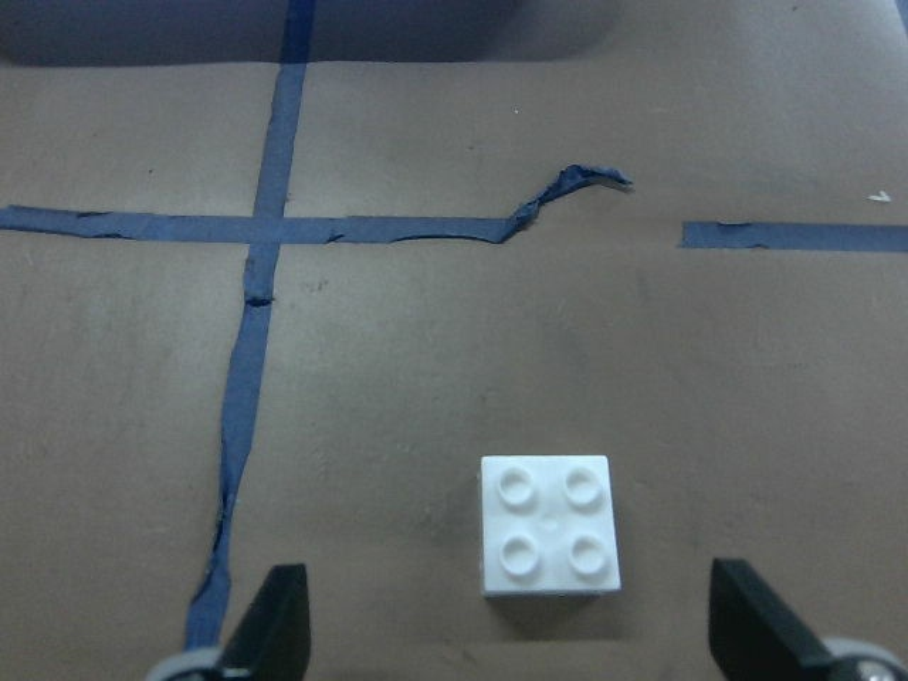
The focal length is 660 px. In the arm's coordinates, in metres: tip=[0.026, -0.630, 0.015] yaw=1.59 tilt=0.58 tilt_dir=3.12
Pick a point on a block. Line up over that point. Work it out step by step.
Block: pixel (549, 545)
Where the gripper would land: (505, 578)
Error right in the picture ≈ 0.010 m
Error up in the picture ≈ 0.007 m
Picture right, in the arm's axes = (cos(yaw), sin(yaw)) = (cos(1.59), sin(1.59)) = (-0.019, 1.000)
Picture up, in the arm's axes = (-sin(yaw), cos(yaw)) = (-1.000, -0.019)
Move = error right * picture right + error up * picture up = 0.010 * (-0.019, 1.000) + 0.007 * (-1.000, -0.019) = (-0.007, 0.010) m
Target = tip + move = (0.026, -0.630) + (-0.007, 0.010) = (0.019, -0.620) m
Length of the move = sqrt((-0.007)^2 + 0.010^2) = 0.012 m
Lined up already (within 0.02 m)? 0.012 < 0.02, so yes
